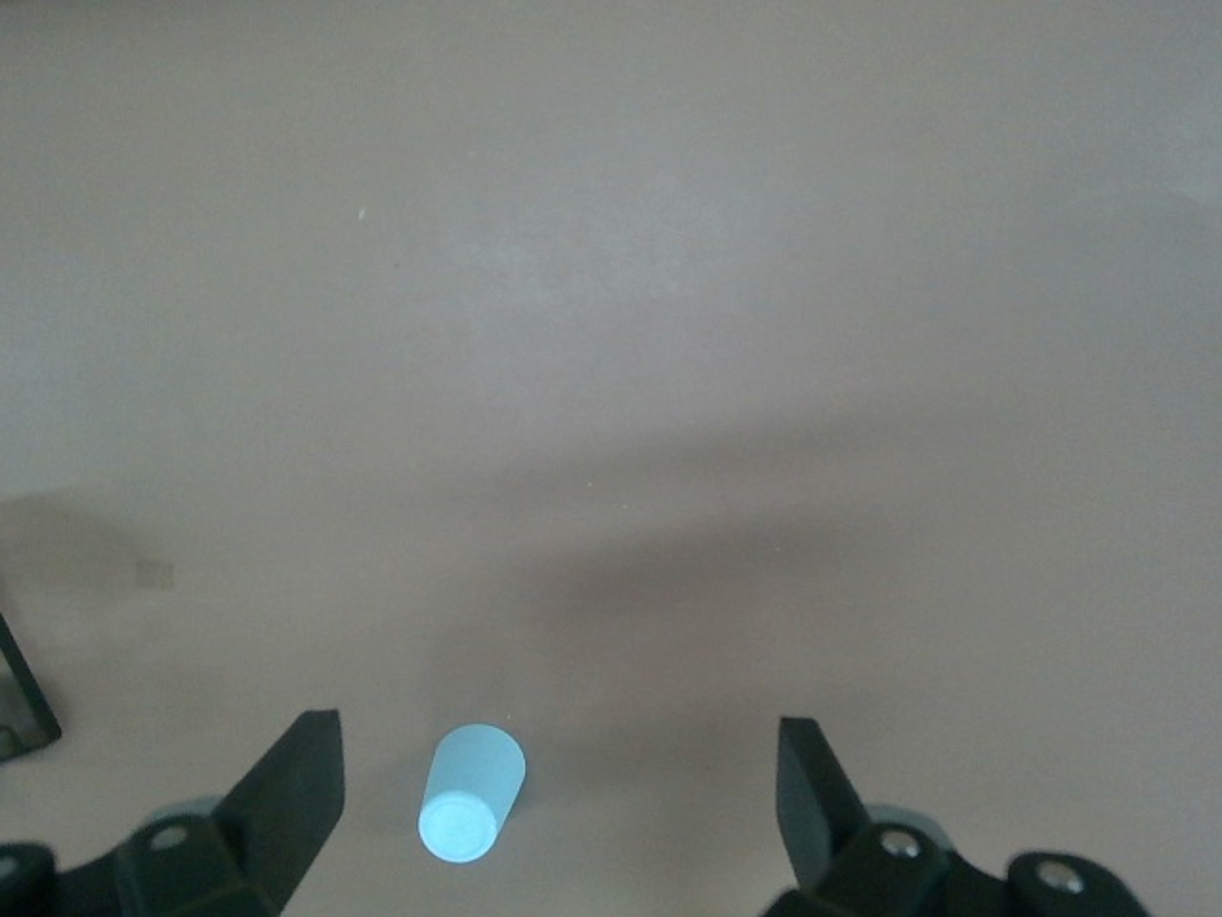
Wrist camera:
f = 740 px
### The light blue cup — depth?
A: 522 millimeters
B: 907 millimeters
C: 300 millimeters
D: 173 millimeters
A

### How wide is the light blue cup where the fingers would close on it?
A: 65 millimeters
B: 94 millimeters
A

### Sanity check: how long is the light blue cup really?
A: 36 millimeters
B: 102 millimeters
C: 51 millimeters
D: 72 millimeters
B

